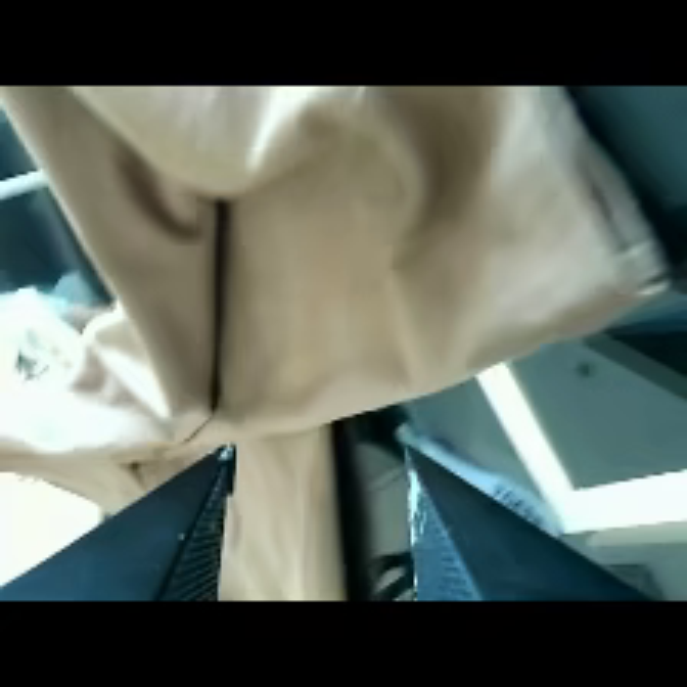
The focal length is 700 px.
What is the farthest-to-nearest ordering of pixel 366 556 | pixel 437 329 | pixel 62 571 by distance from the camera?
pixel 366 556 > pixel 437 329 > pixel 62 571

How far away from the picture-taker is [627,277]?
0.423 feet

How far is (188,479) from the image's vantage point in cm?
14.4

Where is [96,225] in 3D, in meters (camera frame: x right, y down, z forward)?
(-0.064, -0.050, 0.224)

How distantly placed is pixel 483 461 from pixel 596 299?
64 millimetres

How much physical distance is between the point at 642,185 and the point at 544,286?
2.8 cm

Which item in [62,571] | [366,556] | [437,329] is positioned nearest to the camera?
[62,571]

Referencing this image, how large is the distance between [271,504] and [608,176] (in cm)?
20.5

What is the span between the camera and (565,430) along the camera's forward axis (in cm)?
15.9

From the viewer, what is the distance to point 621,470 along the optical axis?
0.150 metres

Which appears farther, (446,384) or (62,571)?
(446,384)

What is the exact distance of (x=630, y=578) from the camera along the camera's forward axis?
16.0cm

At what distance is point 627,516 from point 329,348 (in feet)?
0.312

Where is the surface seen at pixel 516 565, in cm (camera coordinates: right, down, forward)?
(3.4, 2.8, 10.8)

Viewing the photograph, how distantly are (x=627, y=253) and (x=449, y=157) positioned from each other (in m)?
0.044

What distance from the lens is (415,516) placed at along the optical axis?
0.155 meters

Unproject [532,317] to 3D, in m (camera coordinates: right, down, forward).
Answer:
(0.049, -0.013, 0.148)

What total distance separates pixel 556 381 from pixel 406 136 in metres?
0.063

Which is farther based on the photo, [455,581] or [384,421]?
[384,421]

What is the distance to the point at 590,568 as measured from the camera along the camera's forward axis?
108 millimetres

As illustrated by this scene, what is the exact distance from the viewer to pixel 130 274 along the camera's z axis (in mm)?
238

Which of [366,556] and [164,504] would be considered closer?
[164,504]

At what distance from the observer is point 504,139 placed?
138 millimetres
